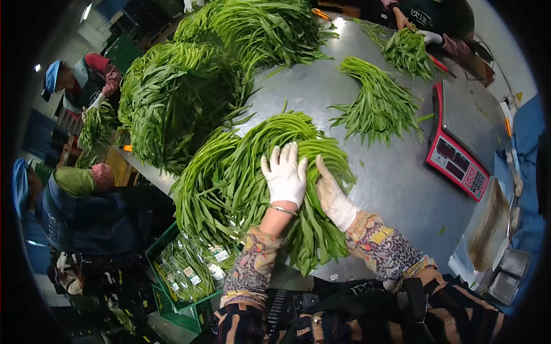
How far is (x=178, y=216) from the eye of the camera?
1.391 feet

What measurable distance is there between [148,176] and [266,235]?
0.602 m

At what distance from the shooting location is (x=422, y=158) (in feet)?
1.279

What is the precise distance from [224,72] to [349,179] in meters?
0.476

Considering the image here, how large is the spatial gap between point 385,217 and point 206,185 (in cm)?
47.8

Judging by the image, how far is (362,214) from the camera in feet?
1.033

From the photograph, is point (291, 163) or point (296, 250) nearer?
point (291, 163)

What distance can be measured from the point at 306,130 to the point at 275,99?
17.9 cm

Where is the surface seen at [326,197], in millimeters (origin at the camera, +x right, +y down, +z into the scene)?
(95, 47, 357)

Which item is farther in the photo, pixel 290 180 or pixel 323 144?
pixel 323 144

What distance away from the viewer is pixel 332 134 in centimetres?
46.3

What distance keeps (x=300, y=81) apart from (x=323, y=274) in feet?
1.911

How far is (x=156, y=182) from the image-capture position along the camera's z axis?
1.850 ft

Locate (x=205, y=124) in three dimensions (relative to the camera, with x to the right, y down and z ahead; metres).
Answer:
(-0.242, -0.161, 0.512)

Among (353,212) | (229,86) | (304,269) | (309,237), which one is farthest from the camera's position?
(229,86)

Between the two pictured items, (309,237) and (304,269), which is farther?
(304,269)

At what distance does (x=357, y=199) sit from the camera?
415mm

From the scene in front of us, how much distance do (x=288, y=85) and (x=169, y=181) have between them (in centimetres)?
53.4

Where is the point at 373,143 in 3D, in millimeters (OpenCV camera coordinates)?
(258, -86, 436)

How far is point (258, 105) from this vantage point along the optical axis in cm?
53.6

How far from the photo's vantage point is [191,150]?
500 mm

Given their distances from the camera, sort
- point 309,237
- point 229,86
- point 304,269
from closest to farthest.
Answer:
point 309,237 < point 304,269 < point 229,86

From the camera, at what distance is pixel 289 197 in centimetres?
33.2
